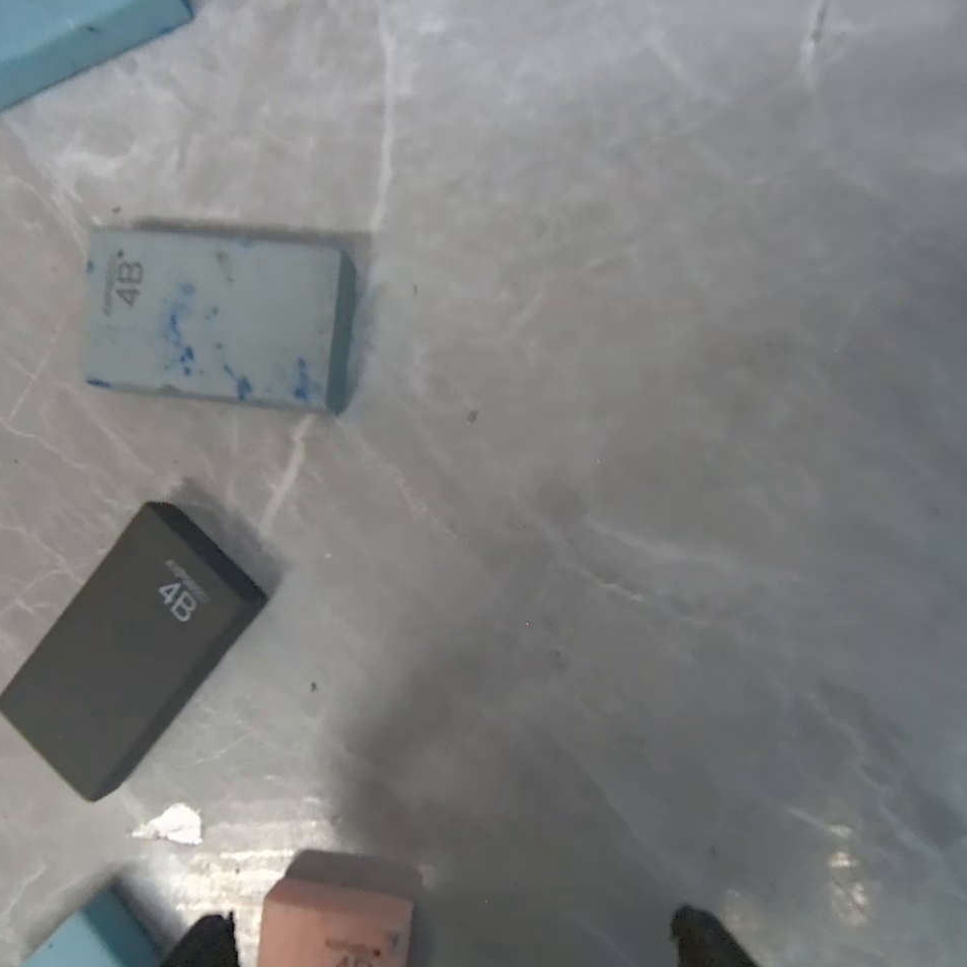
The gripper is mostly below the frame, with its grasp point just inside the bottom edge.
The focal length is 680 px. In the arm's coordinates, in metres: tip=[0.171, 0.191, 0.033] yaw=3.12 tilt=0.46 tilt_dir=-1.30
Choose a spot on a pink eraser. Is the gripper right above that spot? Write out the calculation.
Pink eraser: pixel (332, 955)
Where the gripper would land: (480, 870)
Error right in the picture ~ -0.024 m
Error up in the picture ~ -0.011 m
Picture right, in the arm's axes = (cos(yaw), sin(yaw)) = (cos(3.12), sin(3.12)) = (-1.000, 0.022)
Picture up, in the arm's axes = (-sin(yaw), cos(yaw)) = (-0.022, -1.000)
Move = error right * picture right + error up * picture up = -0.024 * (-1.000, 0.022) + (-0.011) * (-0.022, -1.000) = (0.024, 0.010) m
Goal = tip + move = (0.171, 0.191) + (0.024, 0.010) = (0.195, 0.201) m
Distance to move = sqrt(0.024**2 + 0.010**2) = 0.026 m
Lined up (within 0.02 m)? 0.026 >= 0.02, so no
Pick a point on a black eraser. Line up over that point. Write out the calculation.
Black eraser: pixel (165, 602)
Where the gripper would land: (480, 870)
Error right in the picture ~ -0.052 m
Error up in the picture ~ 0.045 m
Picture right, in the arm's axes = (cos(yaw), sin(yaw)) = (cos(3.12), sin(3.12)) = (-1.000, 0.022)
Picture up, in the arm's axes = (-sin(yaw), cos(yaw)) = (-0.022, -1.000)
Move = error right * picture right + error up * picture up = -0.052 * (-1.000, 0.022) + 0.045 * (-0.022, -1.000) = (0.051, -0.046) m
Goal = tip + move = (0.171, 0.191) + (0.051, -0.046) = (0.222, 0.145) m
Distance to move = sqrt(0.051**2 + (-0.046)**2) = 0.069 m
Lined up already (within 0.02 m)? 0.069 >= 0.02, so no
